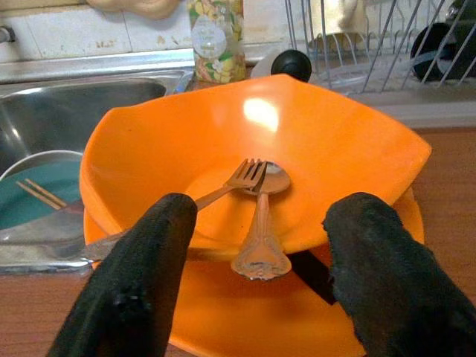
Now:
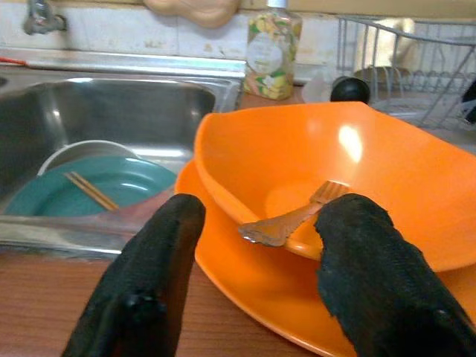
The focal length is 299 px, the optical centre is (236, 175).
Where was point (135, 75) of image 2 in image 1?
[89, 78]
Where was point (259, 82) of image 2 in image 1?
[209, 68]
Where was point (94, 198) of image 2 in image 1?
[51, 208]
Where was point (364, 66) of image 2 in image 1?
[313, 36]
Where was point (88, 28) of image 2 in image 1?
[37, 36]
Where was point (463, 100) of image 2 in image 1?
[412, 57]
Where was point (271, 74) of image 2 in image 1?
[219, 58]
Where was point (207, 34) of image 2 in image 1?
[157, 26]
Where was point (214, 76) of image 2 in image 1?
[168, 68]
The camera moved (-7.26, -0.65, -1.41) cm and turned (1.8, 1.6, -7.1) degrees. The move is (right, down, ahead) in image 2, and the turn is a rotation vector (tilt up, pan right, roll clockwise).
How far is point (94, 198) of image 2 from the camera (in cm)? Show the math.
In image 1: (51, 208)
Lens distortion: small
Without the rotation = (51, 208) rotated by (-1.8, -1.6, 7.1) degrees = (35, 194)
Shift in x = 35 - 94 = -59 px
Pixels from centre = 35 - 236 = -201 px
Depth = (focal length * move right - pixels from centre * move ahead) / shift = (299 * (-7.26) - (-201) * (-1.41)) / (-59) = (-2170.74 - 283.41) / (-59) = -2454.15 / (-59) = 41.6 cm
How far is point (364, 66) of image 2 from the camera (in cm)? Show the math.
In image 1: (313, 36)
Lens distortion: small
Without the rotation = (313, 36) rotated by (-1.8, -1.6, 7.1) degrees = (319, 58)
Shift in x = 319 - 364 = -45 px
Pixels from centre = 319 - 236 = 83 px
Depth = (focal length * move right - pixels from centre * move ahead) / shift = (299 * (-7.26) - 83 * (-1.41)) / (-45) = (-2170.74 - (-117.03)) / (-45) = -2053.71 / (-45) = 45.6 cm
